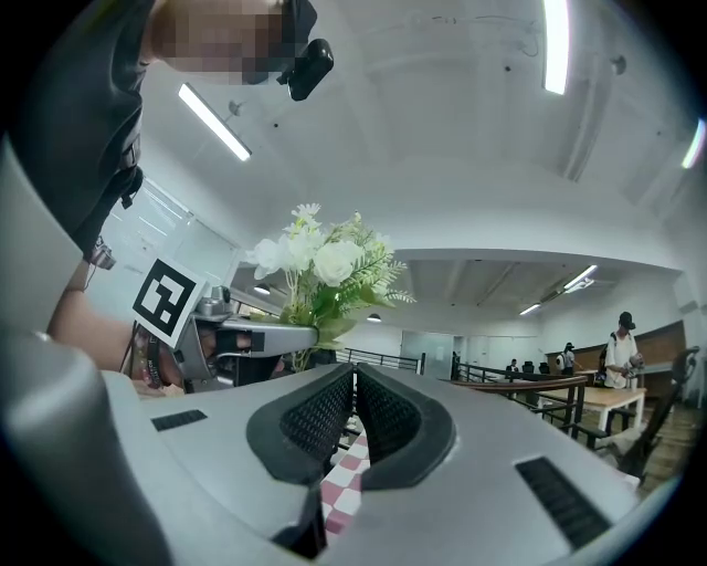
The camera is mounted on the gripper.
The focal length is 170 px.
Input: i need the depth for point <313, 159>
Round it.
Output: 8 feet
Input: What distance is point <497, 294> from the camera at? Round it.
Output: 15 feet
Input: Checking: how far is point <340, 149> from my camera right now? Round it.
Output: 7 feet
Input: From the camera's point of view, is point <230, 191> or point <489, 296> farther away?
Output: Point <489, 296>
